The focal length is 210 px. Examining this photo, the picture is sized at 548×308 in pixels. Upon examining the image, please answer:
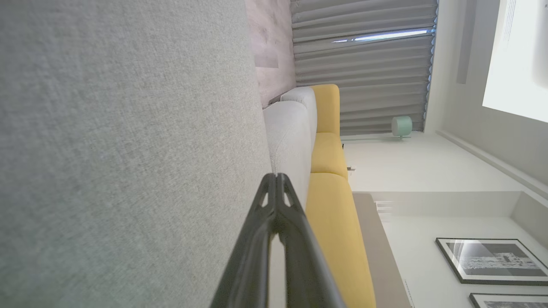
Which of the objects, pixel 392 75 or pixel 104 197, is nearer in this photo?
pixel 104 197

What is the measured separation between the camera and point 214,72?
212mm

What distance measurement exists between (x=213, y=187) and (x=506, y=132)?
316.3 cm

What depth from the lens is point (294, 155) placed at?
2.801ft

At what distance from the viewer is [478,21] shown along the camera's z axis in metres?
2.40

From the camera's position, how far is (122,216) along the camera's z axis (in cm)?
11.6

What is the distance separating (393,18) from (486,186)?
100.10 inches

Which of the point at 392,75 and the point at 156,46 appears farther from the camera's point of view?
the point at 392,75

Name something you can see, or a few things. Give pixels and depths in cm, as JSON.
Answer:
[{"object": "pale green lamp", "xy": [402, 125], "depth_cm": 291.5}]

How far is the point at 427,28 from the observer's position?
2856mm

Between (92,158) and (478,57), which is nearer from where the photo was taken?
(92,158)

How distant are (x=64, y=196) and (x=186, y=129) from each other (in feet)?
0.30

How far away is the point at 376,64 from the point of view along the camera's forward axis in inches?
124.76

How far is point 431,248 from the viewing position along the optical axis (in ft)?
5.27

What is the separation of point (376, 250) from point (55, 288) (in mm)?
1555

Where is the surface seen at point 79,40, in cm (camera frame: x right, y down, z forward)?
(-9.4, -6.0, 9.6)

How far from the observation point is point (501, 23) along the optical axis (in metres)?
2.03

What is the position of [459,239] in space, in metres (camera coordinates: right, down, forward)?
(1.478, 0.612, 1.606)
